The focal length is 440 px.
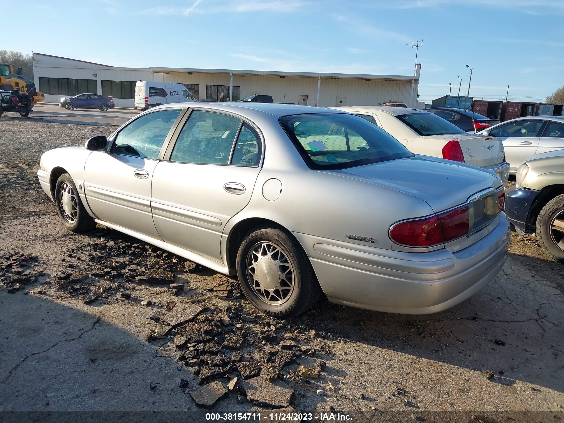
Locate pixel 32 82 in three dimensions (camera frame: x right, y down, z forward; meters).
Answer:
(-23.57, -12.15, 42.03)

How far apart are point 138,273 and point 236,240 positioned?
1205 millimetres

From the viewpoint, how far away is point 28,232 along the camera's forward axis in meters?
5.26

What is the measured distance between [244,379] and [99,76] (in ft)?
162

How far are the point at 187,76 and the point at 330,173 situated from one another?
41329 mm

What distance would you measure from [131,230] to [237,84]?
37.9 meters

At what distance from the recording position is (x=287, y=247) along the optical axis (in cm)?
313

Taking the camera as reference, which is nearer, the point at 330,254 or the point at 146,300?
the point at 330,254

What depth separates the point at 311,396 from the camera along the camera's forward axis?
2545mm

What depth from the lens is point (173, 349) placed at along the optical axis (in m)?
2.96

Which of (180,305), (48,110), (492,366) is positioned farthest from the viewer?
(48,110)

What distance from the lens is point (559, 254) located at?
482cm

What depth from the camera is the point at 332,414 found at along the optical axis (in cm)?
240

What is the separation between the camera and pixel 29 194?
7121 millimetres

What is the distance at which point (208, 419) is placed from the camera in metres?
2.34

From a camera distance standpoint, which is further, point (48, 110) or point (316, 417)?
point (48, 110)

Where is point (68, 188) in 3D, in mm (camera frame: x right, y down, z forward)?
(-2503, -270, 5207)

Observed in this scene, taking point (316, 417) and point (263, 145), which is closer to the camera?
point (316, 417)

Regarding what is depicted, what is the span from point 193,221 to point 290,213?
1.02 m

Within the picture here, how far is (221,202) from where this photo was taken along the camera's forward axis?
3494 millimetres

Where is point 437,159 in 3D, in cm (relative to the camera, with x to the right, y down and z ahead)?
(140, -47, 398)

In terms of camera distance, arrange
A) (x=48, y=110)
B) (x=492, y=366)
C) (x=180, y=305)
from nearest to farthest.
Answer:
(x=492, y=366), (x=180, y=305), (x=48, y=110)

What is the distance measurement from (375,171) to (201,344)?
170 centimetres
